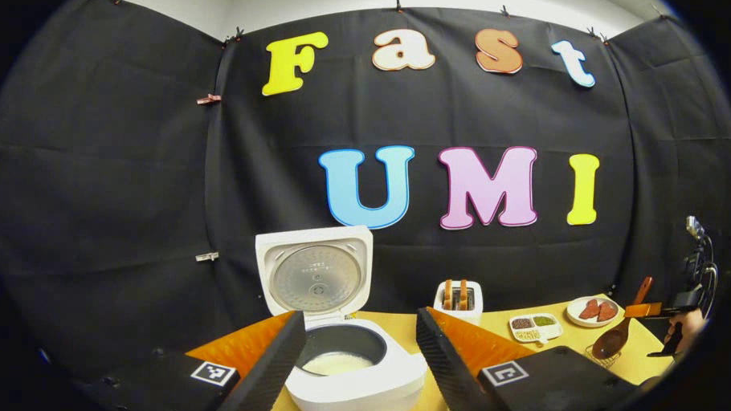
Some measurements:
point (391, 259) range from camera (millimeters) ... 876
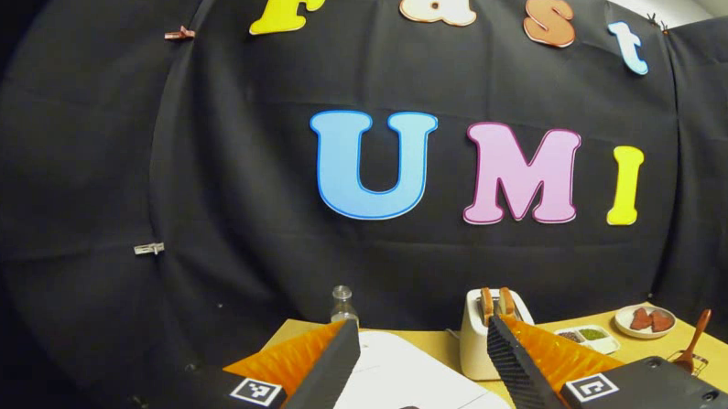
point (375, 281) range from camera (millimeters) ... 771
